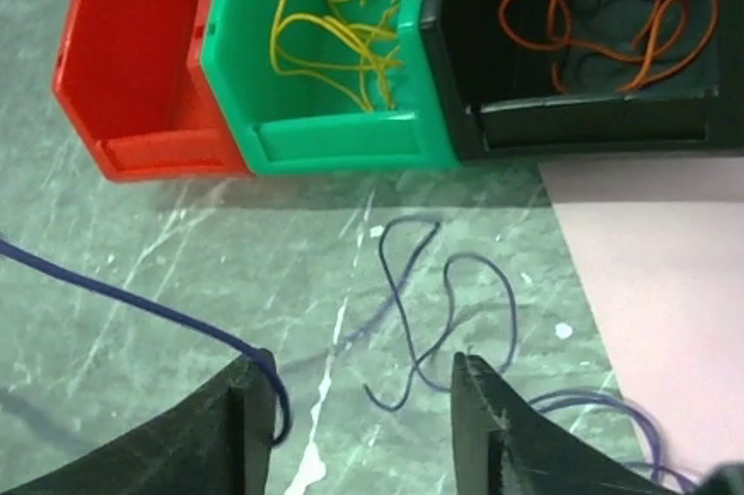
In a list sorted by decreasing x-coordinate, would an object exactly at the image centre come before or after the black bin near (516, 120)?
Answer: after
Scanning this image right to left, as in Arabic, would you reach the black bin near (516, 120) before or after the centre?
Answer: before
